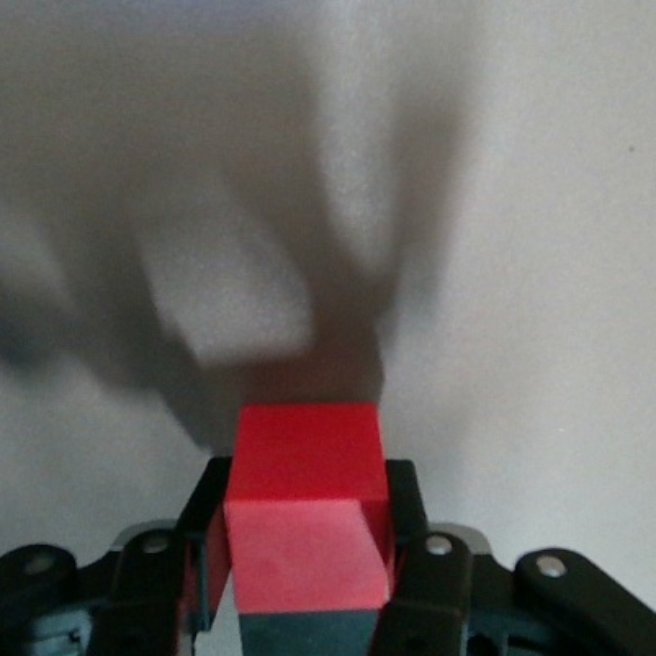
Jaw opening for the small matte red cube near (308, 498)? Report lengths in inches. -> 1.4 in
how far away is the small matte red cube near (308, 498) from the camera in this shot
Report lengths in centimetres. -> 13.5 cm
